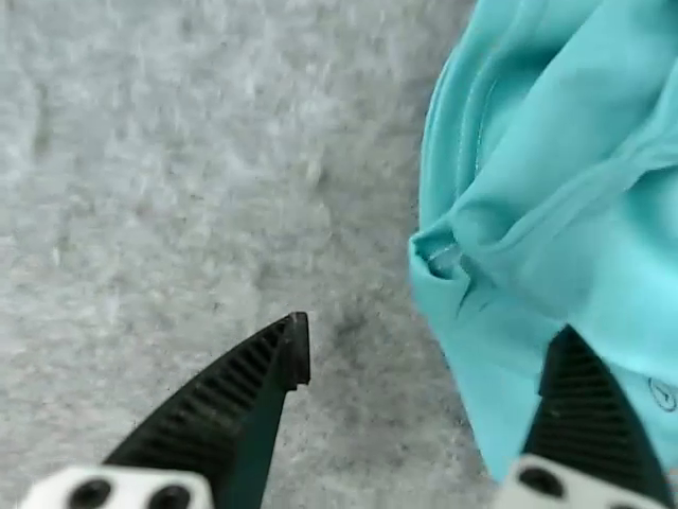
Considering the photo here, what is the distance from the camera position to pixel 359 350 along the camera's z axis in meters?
0.159

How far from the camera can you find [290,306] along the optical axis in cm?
15.1

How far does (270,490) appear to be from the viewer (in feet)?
0.553

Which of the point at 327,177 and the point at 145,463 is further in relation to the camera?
the point at 327,177

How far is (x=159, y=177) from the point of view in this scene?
0.136 m

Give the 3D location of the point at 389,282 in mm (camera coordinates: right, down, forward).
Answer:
(20, 11, 154)

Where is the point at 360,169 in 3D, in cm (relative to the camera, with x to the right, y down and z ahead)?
(1.0, -2.3, 14.3)

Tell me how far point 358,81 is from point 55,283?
10.5 cm

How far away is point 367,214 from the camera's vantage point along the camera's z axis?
14.7 centimetres

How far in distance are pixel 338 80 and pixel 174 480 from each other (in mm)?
106

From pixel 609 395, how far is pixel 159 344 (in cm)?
12.0

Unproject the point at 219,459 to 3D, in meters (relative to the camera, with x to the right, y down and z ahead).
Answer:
(-0.018, 0.036, 0.083)

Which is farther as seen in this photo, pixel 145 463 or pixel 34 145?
pixel 34 145

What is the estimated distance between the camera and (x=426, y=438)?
6.78 inches

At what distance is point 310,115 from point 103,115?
0.056 meters

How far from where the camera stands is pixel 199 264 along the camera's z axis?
144 mm

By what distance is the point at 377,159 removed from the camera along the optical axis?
143mm

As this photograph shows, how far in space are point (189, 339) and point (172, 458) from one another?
0.070 metres

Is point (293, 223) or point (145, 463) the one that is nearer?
point (145, 463)

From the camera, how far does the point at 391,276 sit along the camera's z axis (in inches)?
6.03

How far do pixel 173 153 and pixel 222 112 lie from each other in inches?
0.70
